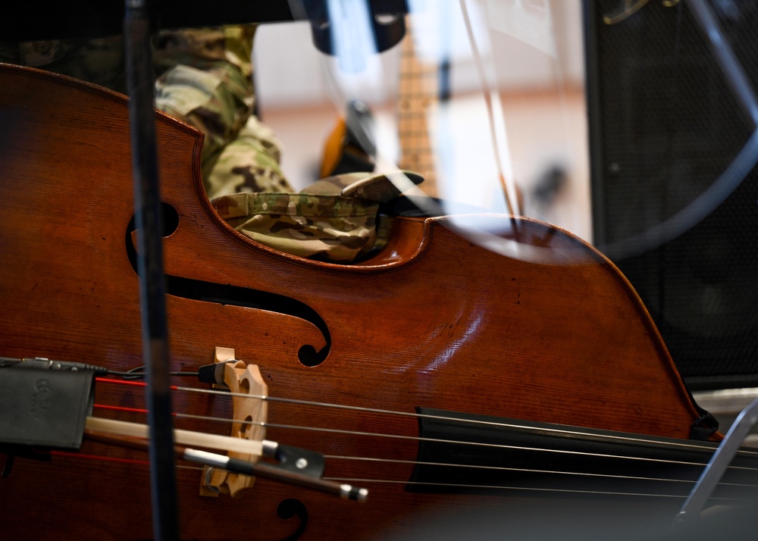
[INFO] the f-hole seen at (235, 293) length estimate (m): 0.222
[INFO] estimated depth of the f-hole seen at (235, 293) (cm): 88.3
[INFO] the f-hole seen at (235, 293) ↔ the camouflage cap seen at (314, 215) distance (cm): 14.5
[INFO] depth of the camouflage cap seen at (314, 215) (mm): 983
